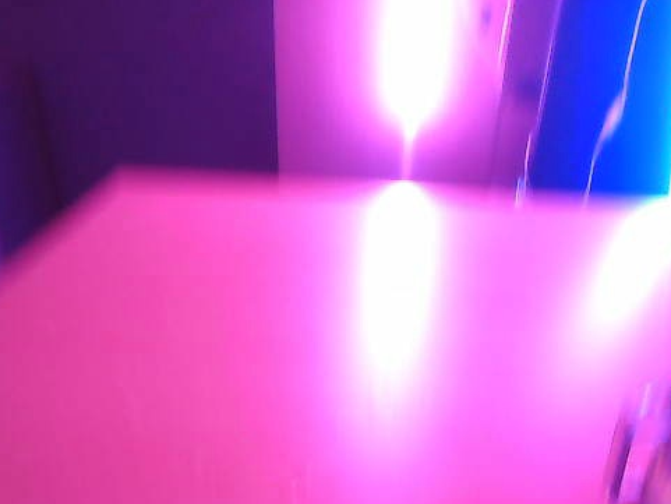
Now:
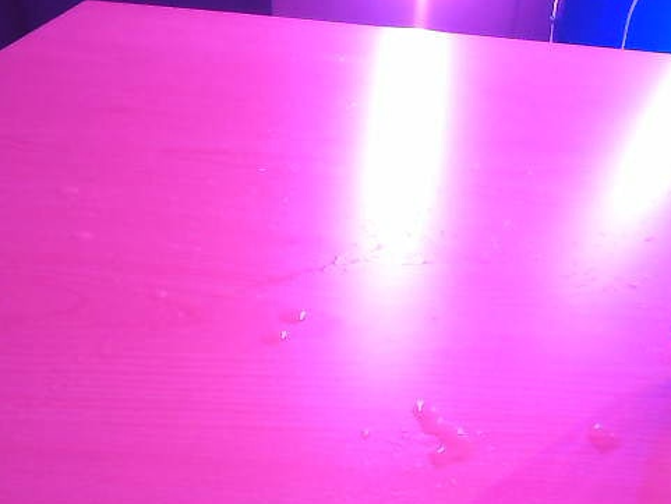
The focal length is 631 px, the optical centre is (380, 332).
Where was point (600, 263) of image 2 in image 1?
[554, 414]
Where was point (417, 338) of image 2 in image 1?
[405, 489]
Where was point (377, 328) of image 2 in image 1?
[373, 481]
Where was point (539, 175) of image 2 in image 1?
[507, 330]
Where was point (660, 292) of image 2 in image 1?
[602, 441]
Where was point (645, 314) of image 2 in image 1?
[588, 462]
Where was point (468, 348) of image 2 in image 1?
[445, 497]
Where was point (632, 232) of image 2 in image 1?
[582, 384]
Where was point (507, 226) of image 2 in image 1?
[479, 382]
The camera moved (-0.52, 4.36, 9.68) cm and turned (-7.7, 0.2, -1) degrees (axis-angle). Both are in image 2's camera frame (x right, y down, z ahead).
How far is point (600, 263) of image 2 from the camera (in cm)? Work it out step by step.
In image 1: (554, 414)
Lens distortion: small
Corrected for the turn = (554, 414) rotated by (7.7, -0.2, 1) degrees = (549, 332)
Disparity in y = 332 − 263 = 69 px
Pixels from centre = 332 − 332 = 0 px
Depth = (focal length × move down − pixels from centre × move ahead) / disparity = (631 × 4.36 − 0 × 9.68) / 69 = (2751.16 − 0) / 69 = 2751.16 / 69 = 39.9 cm
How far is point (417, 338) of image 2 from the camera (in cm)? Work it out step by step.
In image 1: (405, 489)
Lens distortion: small
Corrected for the turn = (405, 489) rotated by (7.7, -0.2, 1) degrees = (400, 402)
Disparity in y = 402 − 338 = 64 px
Pixels from centre = 402 − 332 = 70 px
Depth = (focal length × move down − pixels from centre × move ahead) / disparity = (631 × 4.36 − 70 × 9.68) / 64 = (2751.16 − 677.6) / 64 = 2073.56 / 64 = 32.4 cm
